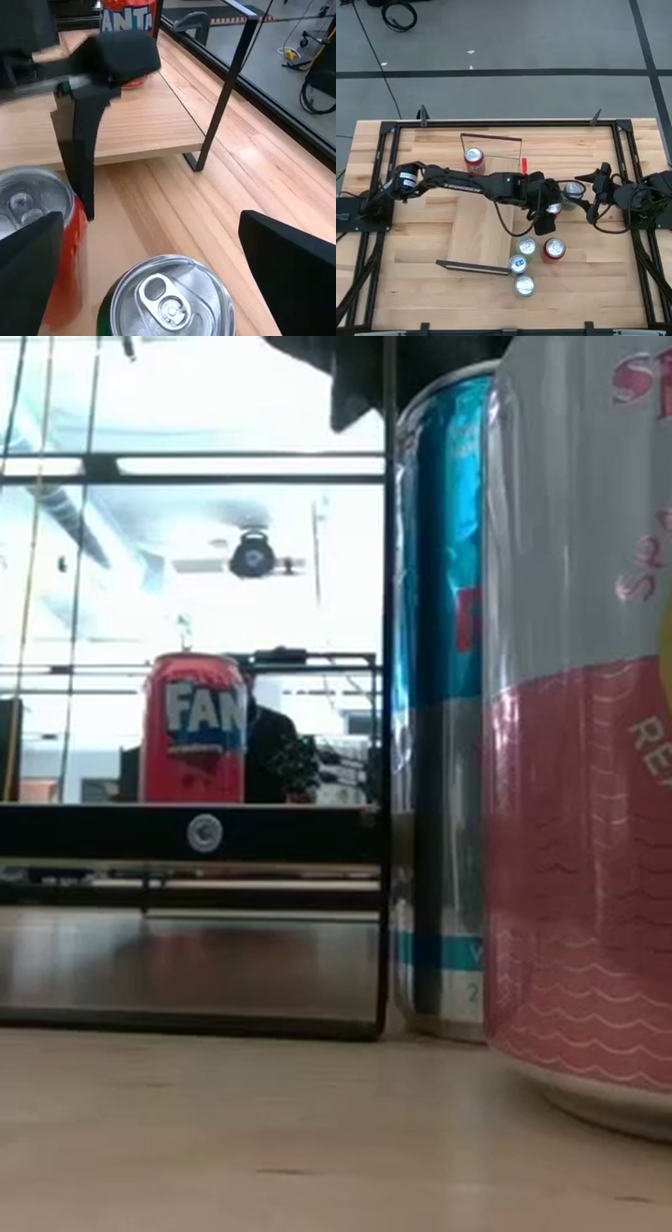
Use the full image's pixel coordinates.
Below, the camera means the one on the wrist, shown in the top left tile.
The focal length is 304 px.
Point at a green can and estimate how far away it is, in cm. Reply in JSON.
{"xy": [168, 298], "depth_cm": 13.0}
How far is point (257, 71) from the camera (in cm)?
236.4
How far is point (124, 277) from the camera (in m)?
0.14
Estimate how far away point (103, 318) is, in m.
0.13
